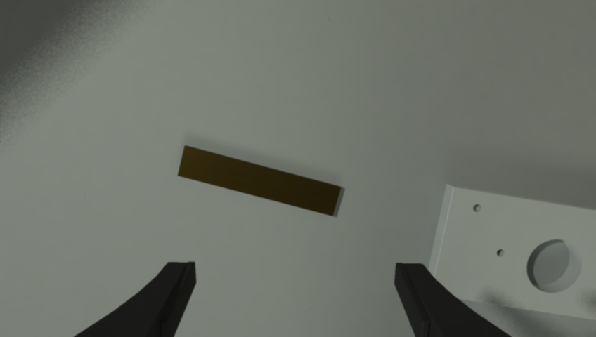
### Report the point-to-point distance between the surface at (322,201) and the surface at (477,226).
about 11 cm

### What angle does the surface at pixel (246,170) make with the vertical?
about 90°

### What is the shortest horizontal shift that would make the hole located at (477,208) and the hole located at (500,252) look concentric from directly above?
about 4 cm

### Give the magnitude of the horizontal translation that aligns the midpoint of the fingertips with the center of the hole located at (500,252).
about 17 cm

